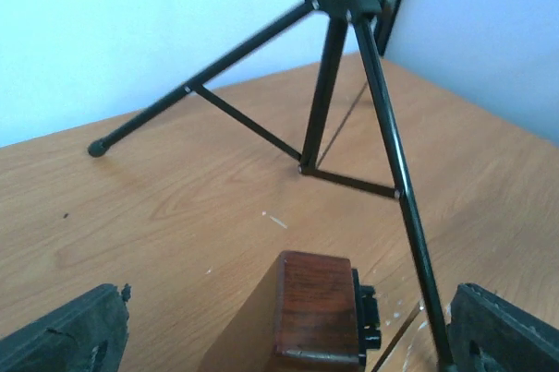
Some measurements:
Left or right of the claw is the black tripod music stand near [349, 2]? Answer: The lateral correction needed for the black tripod music stand is to the right.
What is the projected distance from the fingertips to the black tripod music stand along the approach direction? Report lengths in centimeters. Answer: In the gripper's forward direction, the gap from the tips to the black tripod music stand measures 24.1 centimeters.
Which vertical adjustment, up or down in the camera picture, aims the jaws straight at the black tripod music stand? Answer: In the camera picture, the vertical way to aim at the black tripod music stand is up.
